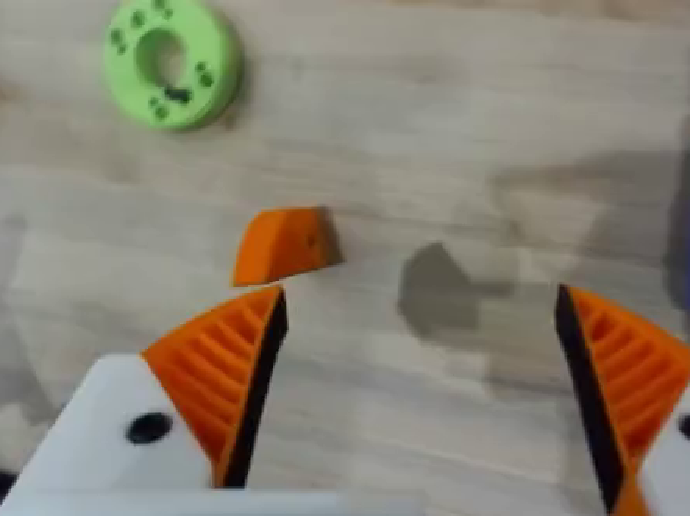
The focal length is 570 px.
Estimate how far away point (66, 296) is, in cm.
42.1
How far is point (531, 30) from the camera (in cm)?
33.8
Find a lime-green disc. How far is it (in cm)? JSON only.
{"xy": [177, 103], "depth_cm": 36.6}
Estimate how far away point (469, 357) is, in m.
0.366
